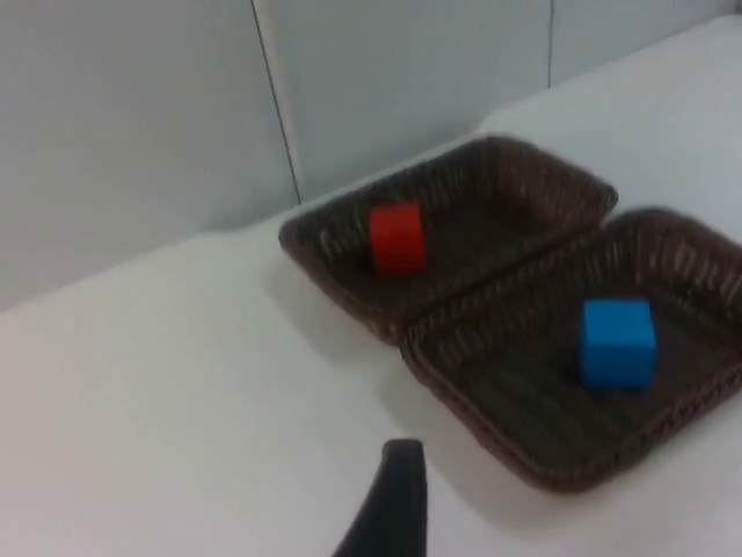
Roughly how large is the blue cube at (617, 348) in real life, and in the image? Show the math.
Real span: about 6.8 cm
Edge pixels: (616, 387), (619, 299)
Apparent span = sqrt((619 - 616)^2 + (387 - 299)^2) = 88 px
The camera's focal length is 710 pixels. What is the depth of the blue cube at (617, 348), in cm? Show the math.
Depth = focal length * real span / apparent span = 710 * 6.8 / 88 = 54.9 cm
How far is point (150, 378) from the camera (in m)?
0.643
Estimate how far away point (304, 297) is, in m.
0.707
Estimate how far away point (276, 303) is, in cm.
70.6
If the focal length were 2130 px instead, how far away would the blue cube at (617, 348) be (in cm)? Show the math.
Depth = focal length * real span / apparent span = 2130 * 6.8 / 88 = 164.6 cm
